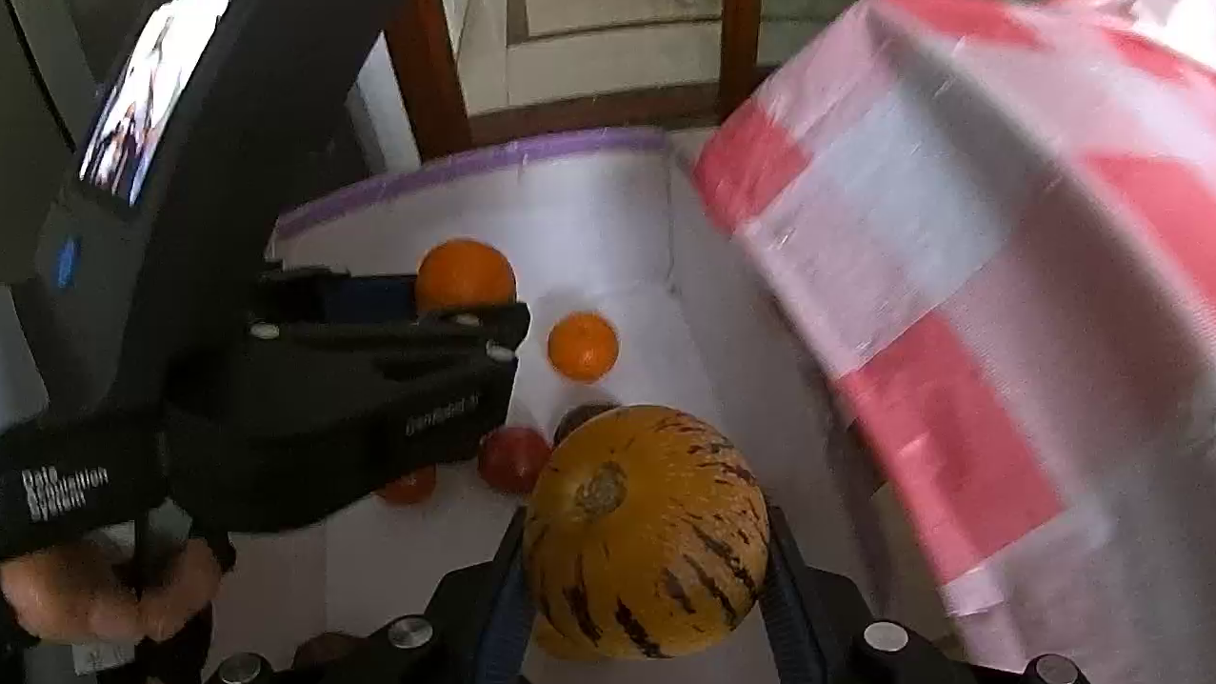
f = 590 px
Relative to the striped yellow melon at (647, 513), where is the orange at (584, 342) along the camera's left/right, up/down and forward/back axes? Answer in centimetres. 3.6 centimeters left; 4.3 centimeters up; 23.7 centimeters forward.
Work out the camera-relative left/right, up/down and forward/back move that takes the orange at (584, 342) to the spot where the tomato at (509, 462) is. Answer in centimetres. 3.5 centimeters left; 6.4 centimeters down; 3.6 centimeters back.
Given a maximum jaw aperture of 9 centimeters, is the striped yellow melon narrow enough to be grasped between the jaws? Yes.
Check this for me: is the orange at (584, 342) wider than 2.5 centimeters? Yes.
